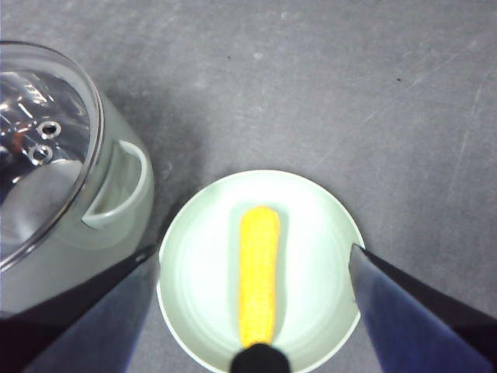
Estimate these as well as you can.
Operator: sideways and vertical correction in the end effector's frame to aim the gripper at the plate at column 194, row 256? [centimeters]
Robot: left by 6.2 and down by 12.7
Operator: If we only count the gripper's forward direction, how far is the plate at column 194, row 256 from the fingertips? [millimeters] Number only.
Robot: 195
